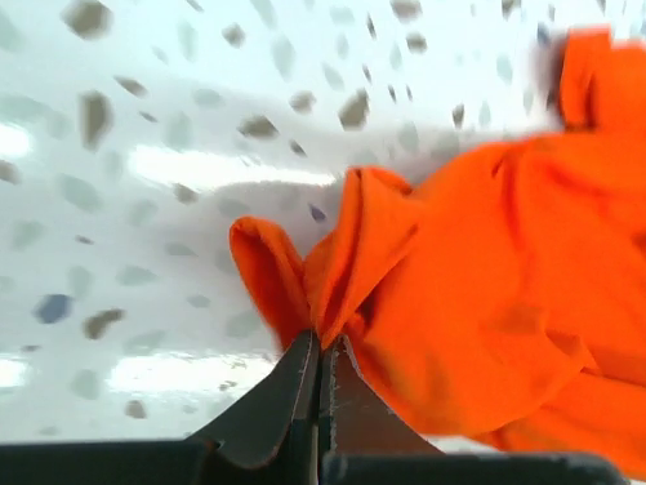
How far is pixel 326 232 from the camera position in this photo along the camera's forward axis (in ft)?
0.954

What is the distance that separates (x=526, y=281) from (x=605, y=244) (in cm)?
6.5

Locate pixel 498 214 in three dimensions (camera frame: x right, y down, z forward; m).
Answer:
(0.112, -0.018, 0.316)

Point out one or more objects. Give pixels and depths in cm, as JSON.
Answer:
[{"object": "orange t-shirt", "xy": [511, 296], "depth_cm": 30.2}]

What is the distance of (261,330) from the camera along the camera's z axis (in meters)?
0.281

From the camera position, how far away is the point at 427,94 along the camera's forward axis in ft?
1.016

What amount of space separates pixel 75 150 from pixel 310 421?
8.08 inches

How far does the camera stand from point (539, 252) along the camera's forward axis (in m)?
0.315

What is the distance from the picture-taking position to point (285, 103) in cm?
27.6

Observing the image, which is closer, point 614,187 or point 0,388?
point 0,388

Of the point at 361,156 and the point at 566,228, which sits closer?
the point at 361,156

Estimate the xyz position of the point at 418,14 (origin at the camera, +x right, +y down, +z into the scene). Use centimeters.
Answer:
(5.8, -13.7, 30.3)

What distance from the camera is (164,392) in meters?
0.264

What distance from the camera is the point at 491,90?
0.328 m

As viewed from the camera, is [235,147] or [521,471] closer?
[521,471]

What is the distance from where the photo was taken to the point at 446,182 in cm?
28.5

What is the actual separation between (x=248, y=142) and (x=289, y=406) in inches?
7.95

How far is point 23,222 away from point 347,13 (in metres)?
0.198
